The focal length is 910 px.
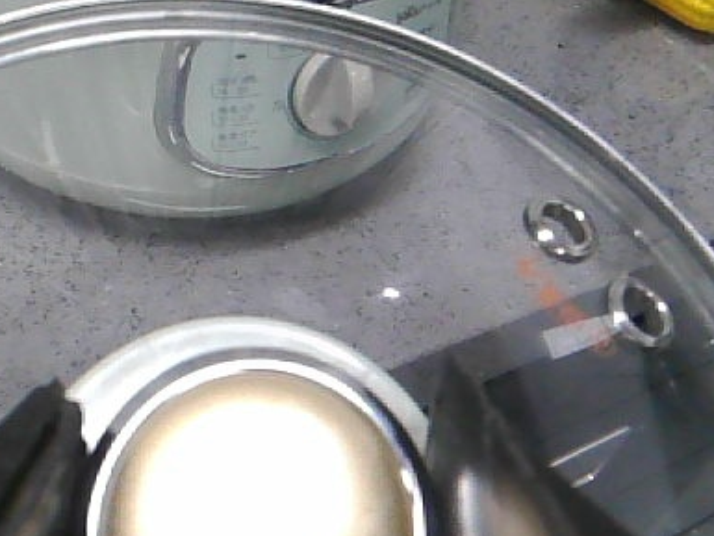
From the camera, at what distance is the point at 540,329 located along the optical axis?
37.4 centimetres

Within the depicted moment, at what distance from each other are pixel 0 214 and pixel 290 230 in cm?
12.2

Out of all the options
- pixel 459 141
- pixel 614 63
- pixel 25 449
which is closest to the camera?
pixel 25 449

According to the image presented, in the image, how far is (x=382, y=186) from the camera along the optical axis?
418 millimetres

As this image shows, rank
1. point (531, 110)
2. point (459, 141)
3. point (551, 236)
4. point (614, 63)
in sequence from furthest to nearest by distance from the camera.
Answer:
point (614, 63), point (459, 141), point (551, 236), point (531, 110)

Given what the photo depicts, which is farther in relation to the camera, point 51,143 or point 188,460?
point 51,143

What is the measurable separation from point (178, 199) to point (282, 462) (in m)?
0.253

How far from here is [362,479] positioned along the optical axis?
0.350ft

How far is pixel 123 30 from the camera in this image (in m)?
0.189

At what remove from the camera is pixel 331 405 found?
0.111 meters

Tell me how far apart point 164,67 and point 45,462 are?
21.4 cm

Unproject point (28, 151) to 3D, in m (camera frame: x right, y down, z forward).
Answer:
(-0.125, -0.045, 0.338)

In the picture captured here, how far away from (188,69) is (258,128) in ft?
0.117

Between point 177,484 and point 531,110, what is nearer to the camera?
point 177,484

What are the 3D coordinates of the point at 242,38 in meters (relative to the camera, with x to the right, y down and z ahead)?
(-0.025, -0.051, 0.200)

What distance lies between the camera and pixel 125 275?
1.182ft

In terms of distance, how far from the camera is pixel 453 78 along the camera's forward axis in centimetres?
20.3

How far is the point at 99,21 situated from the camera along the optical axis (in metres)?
0.185

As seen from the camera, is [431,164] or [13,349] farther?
[431,164]

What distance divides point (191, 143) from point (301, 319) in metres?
0.085

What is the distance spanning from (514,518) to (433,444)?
0.022 meters

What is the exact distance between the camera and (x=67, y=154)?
0.330 m

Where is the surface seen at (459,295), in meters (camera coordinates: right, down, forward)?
(0.042, 0.011, 0.381)
